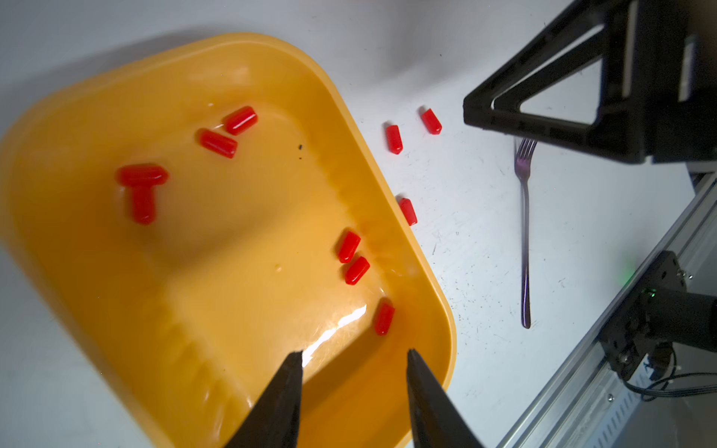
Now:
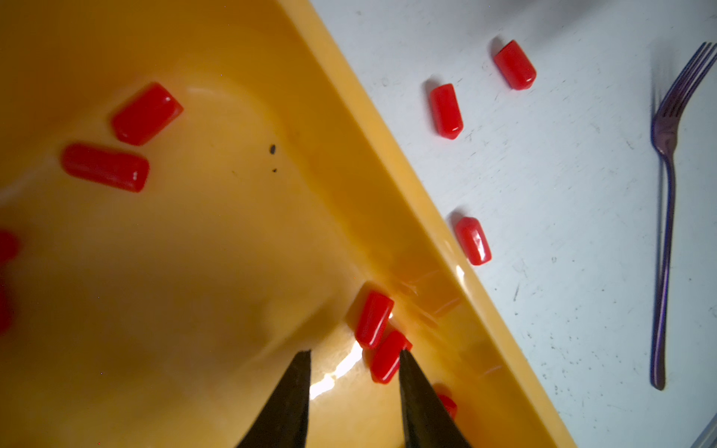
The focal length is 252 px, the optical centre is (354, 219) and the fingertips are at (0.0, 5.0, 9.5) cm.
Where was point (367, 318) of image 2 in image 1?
[346, 247]
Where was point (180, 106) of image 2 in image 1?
[258, 119]
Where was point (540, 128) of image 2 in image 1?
[448, 156]
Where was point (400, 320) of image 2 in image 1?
[364, 252]
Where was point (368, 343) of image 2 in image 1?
[344, 261]
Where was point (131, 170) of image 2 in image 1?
[229, 147]
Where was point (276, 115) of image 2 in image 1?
[306, 130]
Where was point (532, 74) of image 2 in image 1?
[440, 127]
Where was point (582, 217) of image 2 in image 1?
[474, 210]
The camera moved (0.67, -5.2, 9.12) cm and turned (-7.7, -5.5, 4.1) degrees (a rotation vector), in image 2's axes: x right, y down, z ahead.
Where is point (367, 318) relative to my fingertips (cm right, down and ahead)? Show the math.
Same point in image 1: (346, 247)
Lens distortion: small
Corrected for the turn = (346, 247) rotated by (7.7, 5.5, -4.1) degrees = (371, 213)
Disparity in y = 213 − 318 = -105 px
Pixels from centre = 213 − 219 = -6 px
Depth = (focal length × move down − pixels from centre × move ahead) ÷ disparity = (252 × (-5.2) − (-6) × 9.12) ÷ (-105) = (-1310.4 − (-54.72)) ÷ (-105) = -1255.68 ÷ (-105) = 12.0 cm
Right of the camera ≈ 0.6 cm
Down from the camera ≈ 4.4 cm
Offset = (right, down, depth) − fingertips = (0.6, 4.4, 12.0) − (0.0, 5.0, 9.5) = (0.6, -0.6, 2.5) cm
Between the fingers? no
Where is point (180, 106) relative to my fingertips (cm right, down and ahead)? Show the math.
Same point in image 1: (258, 119)
Lens distortion: small
Corrected for the turn = (258, 119) rotated by (7.7, 5.5, -4.1) degrees = (272, 88)
Disparity in x = 272 − 180 = 92 px
Pixels from centre = 272 − 354 = -82 px
Depth = (focal length × move right − pixels from centre × move ahead) ÷ disparity = (252 × 0.67 − (-82) × 9.12) ÷ 92 = (168.84 − (-747.84)) ÷ 92 = 916.68 ÷ 92 = 10.0 cm
Right of the camera ≈ -6.9 cm
Down from the camera ≈ -4.2 cm
Offset = (right, down, depth) − fingertips = (-6.9, -4.2, 10.0) − (0.0, 5.0, 9.5) = (-6.9, -9.2, 0.5) cm
Between the fingers? no
